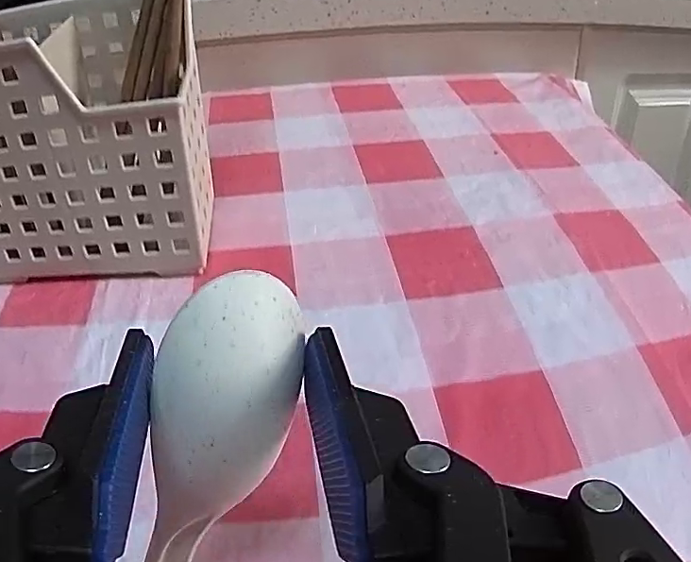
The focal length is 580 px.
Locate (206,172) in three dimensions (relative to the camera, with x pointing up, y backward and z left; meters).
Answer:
(0.065, -0.338, 0.083)

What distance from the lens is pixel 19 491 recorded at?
0.064 meters

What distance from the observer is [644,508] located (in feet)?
0.684

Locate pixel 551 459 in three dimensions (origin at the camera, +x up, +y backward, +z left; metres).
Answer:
(-0.076, -0.230, -0.090)

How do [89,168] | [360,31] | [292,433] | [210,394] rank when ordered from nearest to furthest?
[210,394], [292,433], [89,168], [360,31]

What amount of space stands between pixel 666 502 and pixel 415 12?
1.430 feet

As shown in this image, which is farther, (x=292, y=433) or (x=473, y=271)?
(x=473, y=271)

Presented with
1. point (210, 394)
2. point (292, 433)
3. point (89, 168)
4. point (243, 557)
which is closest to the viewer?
point (210, 394)

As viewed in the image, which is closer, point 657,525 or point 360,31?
point 657,525

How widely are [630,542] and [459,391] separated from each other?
196mm

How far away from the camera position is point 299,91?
512 mm

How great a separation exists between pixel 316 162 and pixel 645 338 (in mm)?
252

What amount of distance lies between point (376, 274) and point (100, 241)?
151 millimetres

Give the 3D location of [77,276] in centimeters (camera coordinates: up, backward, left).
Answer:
(0.0, -31.4, 15.4)

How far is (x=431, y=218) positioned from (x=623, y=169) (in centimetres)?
17.3

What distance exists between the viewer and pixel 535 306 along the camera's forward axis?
0.299m

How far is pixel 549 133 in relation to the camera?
17.60 inches

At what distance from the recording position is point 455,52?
526 mm

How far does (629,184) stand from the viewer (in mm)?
390

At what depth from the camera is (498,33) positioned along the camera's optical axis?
52.2cm

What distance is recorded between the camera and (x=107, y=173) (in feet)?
0.869

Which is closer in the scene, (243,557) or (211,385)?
(211,385)

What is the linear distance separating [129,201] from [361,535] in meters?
0.245
